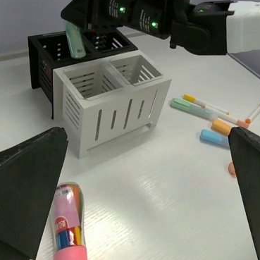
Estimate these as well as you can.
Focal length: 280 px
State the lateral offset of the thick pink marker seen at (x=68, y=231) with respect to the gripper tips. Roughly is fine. Left 5 in
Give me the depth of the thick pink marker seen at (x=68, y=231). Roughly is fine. 15 in
